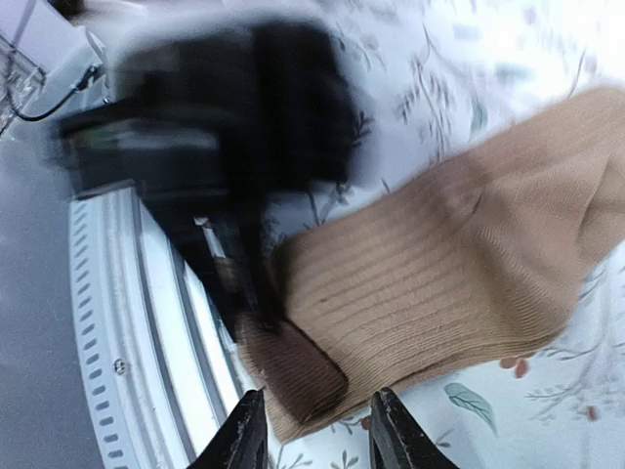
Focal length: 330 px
The z-distance from the camera to the point at 55,169 is 29.5 centimetres.
The photo places the point at 567,332 at a depth of 10.8 centimetres.
The direct distance between the point at 372,103 and the point at 585,337 works out to 16.2 centimetres.
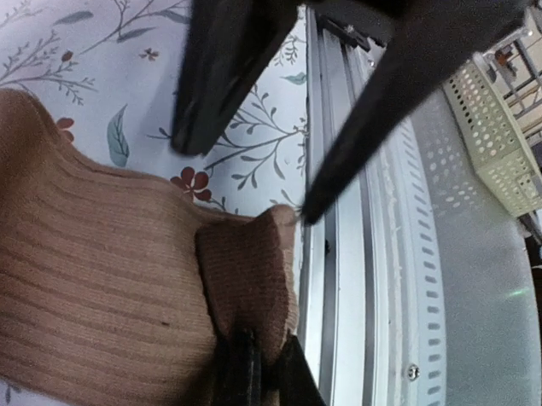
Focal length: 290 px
The z-distance from the camera to the point at 400,242 is 17.6 centimetres.
The photo places the point at 404,378 at a depth of 13.3 centimetres.
The direct distance between the point at 400,242 and the point at 114,328 works out to 16.7 centimetres.
